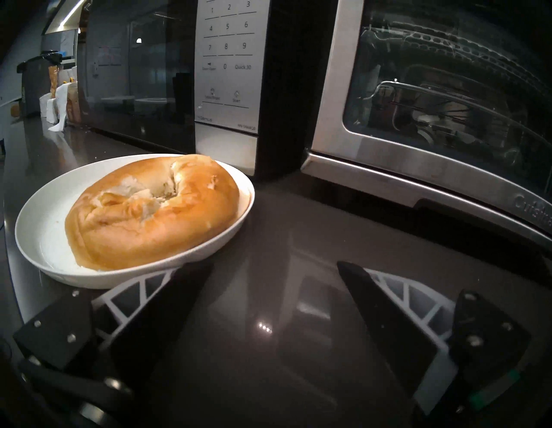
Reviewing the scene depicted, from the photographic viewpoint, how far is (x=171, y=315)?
0.080 metres

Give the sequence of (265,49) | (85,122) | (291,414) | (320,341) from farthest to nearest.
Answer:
(85,122) → (265,49) → (320,341) → (291,414)

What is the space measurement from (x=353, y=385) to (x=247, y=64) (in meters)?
0.224

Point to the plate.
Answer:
(39,236)

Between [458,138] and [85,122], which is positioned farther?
[85,122]

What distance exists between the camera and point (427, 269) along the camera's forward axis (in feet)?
0.464

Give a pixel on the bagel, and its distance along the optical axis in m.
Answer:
[152,212], 0.112 m

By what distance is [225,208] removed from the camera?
12.8 centimetres

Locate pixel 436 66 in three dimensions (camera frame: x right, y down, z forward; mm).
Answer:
(113, -99, 118)

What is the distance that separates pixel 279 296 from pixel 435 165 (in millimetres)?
136

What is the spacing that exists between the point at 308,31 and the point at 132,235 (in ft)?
0.707

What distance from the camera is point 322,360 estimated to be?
84mm

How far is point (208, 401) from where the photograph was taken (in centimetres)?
6.5

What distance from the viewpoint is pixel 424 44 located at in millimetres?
115

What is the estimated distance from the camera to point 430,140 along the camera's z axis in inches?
5.35

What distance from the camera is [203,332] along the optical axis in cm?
9.0

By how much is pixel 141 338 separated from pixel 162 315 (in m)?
0.012

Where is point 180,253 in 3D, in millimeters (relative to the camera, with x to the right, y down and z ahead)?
(-49, 23, 107)

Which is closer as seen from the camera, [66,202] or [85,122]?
[66,202]
